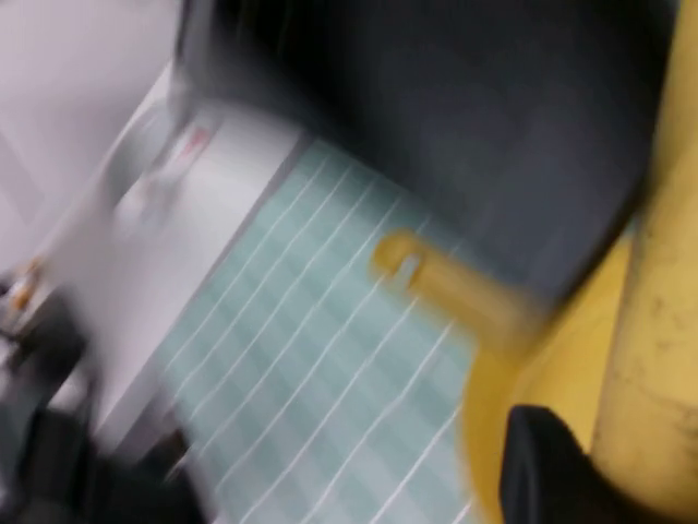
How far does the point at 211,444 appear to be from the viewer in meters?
0.568

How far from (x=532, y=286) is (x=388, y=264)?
9.4 centimetres

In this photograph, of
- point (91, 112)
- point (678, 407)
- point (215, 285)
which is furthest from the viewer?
point (91, 112)

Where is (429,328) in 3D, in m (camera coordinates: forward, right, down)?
(0.479, 0.065, 0.042)

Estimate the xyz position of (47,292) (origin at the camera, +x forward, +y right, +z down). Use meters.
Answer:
(0.990, -0.437, 0.033)

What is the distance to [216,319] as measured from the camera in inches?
25.97

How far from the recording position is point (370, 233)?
0.570 m

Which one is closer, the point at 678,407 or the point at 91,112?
the point at 678,407

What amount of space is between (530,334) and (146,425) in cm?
43.1

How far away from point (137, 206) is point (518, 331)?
26.37 inches

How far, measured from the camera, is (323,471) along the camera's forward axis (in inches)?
18.69

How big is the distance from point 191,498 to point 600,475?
0.510m

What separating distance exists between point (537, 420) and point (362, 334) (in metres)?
0.411

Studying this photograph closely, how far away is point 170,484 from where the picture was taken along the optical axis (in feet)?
1.809

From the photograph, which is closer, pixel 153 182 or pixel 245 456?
pixel 245 456

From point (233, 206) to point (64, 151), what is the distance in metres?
0.588

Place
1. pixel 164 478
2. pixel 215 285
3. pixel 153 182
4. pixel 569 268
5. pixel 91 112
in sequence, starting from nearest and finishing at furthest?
pixel 569 268 → pixel 164 478 → pixel 215 285 → pixel 153 182 → pixel 91 112

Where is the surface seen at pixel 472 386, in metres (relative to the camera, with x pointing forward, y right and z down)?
(0.378, 0.076, 0.067)

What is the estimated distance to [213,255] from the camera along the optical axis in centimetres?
72.4

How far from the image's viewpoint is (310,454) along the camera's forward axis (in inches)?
19.33

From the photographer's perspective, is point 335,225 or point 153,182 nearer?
point 335,225

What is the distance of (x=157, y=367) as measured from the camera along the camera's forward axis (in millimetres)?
690

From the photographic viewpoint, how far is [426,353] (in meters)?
0.468
